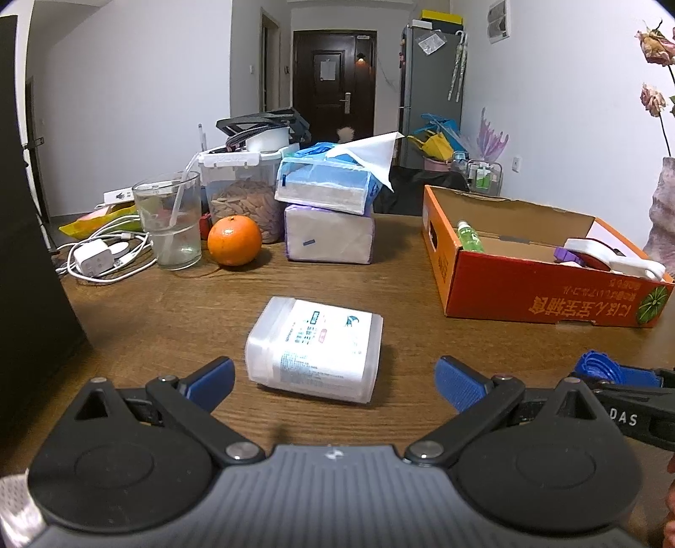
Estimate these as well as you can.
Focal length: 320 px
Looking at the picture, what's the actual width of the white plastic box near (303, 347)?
Roughly 0.082 meters.
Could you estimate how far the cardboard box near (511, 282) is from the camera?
Roughly 0.253 meters.
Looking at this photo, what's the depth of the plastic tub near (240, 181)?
Roughly 0.370 meters.
